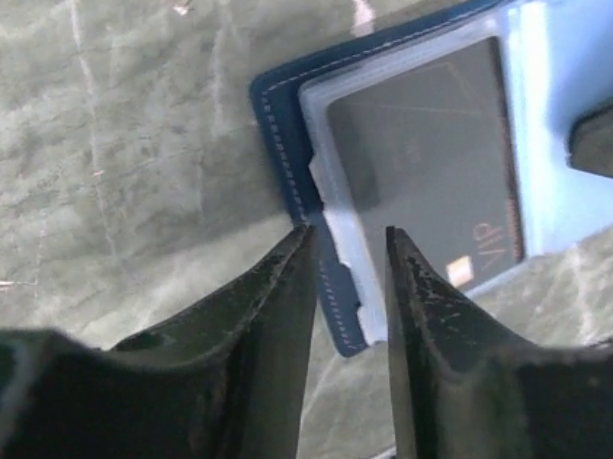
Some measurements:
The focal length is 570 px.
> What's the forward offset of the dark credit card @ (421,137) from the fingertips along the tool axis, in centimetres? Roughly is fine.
3 cm
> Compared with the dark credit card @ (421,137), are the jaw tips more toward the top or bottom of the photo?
bottom
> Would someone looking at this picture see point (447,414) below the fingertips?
yes
